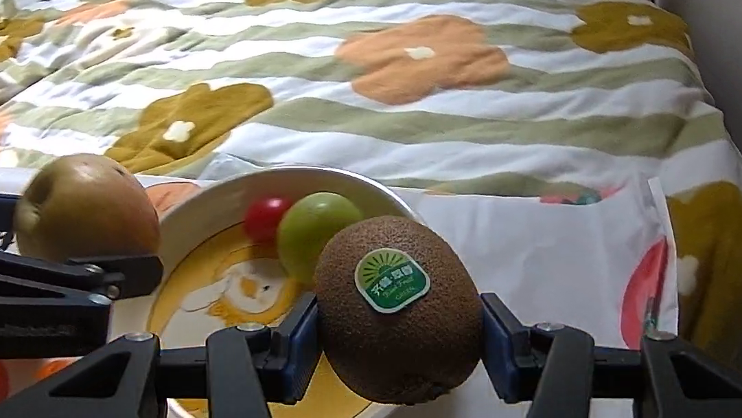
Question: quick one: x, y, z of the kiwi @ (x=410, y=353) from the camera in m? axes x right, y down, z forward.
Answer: (0.003, 0.040, 0.116)

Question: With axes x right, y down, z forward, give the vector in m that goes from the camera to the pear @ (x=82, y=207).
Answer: (-0.129, 0.011, 0.182)

